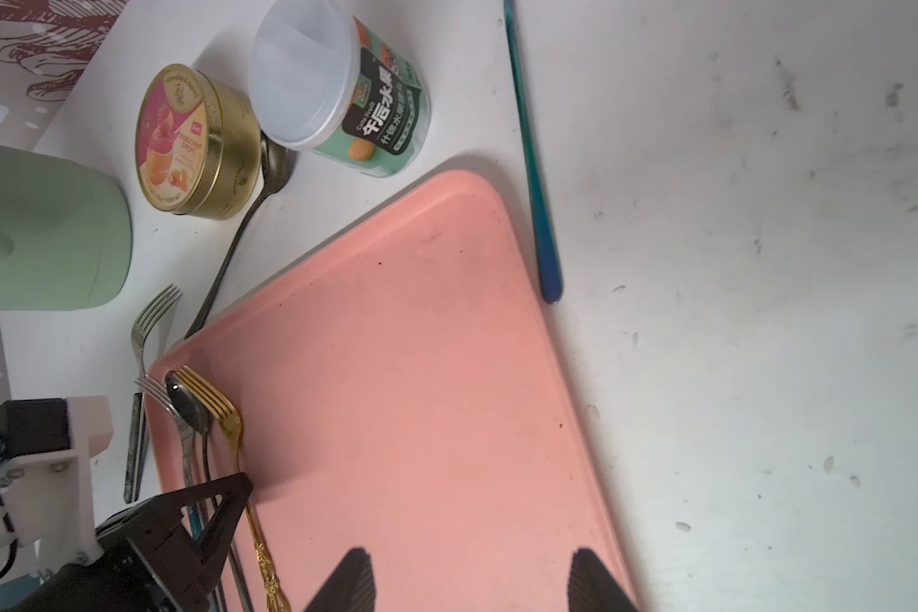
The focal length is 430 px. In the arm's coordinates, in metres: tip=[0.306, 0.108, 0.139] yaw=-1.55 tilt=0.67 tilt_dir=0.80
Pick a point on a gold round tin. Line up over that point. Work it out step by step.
Gold round tin: at (180, 142)
Where the gripper would land: (601, 439)
Error right in the image ≈ -0.288 m
Error up in the image ≈ 0.172 m
Image right, in the arm's axes = (cos(yaw), sin(yaw)) = (cos(-1.55), sin(-1.55)) = (0.021, -1.000)
Image up, in the arm's axes = (-sin(yaw), cos(yaw)) = (1.000, 0.021)
Move = error right * image right + error up * image up = -0.288 * (0.021, -1.000) + 0.172 * (1.000, 0.021) = (0.166, 0.292) m
Goal = tip + move = (0.306, 0.108) + (0.166, 0.292) = (0.472, 0.400) m
Distance to move = sqrt(0.166^2 + 0.292^2) = 0.336 m
Already lined up (within 0.02 m)? 0.336 >= 0.02, so no
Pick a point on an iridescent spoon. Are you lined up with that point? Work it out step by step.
Iridescent spoon: at (528, 148)
Where the gripper would land: (601, 439)
Error right in the image ≈ -0.037 m
Error up in the image ≈ 0.136 m
Image right, in the arm's axes = (cos(yaw), sin(yaw)) = (cos(-1.55), sin(-1.55)) = (0.021, -1.000)
Image up, in the arm's axes = (-sin(yaw), cos(yaw)) = (1.000, 0.021)
Move = error right * image right + error up * image up = -0.037 * (0.021, -1.000) + 0.136 * (1.000, 0.021) = (0.135, 0.040) m
Goal = tip + move = (0.306, 0.108) + (0.135, 0.040) = (0.441, 0.148) m
Distance to move = sqrt(0.135^2 + 0.040^2) = 0.141 m
Lined up (within 0.02 m)? 0.141 >= 0.02, so no
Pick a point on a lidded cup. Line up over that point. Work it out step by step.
Lidded cup: at (345, 82)
Where the gripper would land: (601, 439)
Error right in the image ≈ -0.100 m
Error up in the image ≈ 0.153 m
Image right, in the arm's axes = (cos(yaw), sin(yaw)) = (cos(-1.55), sin(-1.55)) = (0.021, -1.000)
Image up, in the arm's axes = (-sin(yaw), cos(yaw)) = (1.000, 0.021)
Move = error right * image right + error up * image up = -0.100 * (0.021, -1.000) + 0.153 * (1.000, 0.021) = (0.151, 0.103) m
Goal = tip + move = (0.306, 0.108) + (0.151, 0.103) = (0.457, 0.211) m
Distance to move = sqrt(0.151^2 + 0.103^2) = 0.183 m
Already lined up (within 0.02 m)? 0.183 >= 0.02, so no
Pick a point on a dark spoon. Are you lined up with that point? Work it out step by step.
Dark spoon: at (240, 234)
Where the gripper would land: (601, 439)
Error right in the image ≈ -0.274 m
Error up in the image ≈ 0.116 m
Image right, in the arm's axes = (cos(yaw), sin(yaw)) = (cos(-1.55), sin(-1.55)) = (0.021, -1.000)
Image up, in the arm's axes = (-sin(yaw), cos(yaw)) = (1.000, 0.021)
Move = error right * image right + error up * image up = -0.274 * (0.021, -1.000) + 0.116 * (1.000, 0.021) = (0.110, 0.276) m
Goal = tip + move = (0.306, 0.108) + (0.110, 0.276) = (0.416, 0.384) m
Distance to move = sqrt(0.110^2 + 0.276^2) = 0.297 m
Lined up (within 0.02 m)? 0.297 >= 0.02, so no
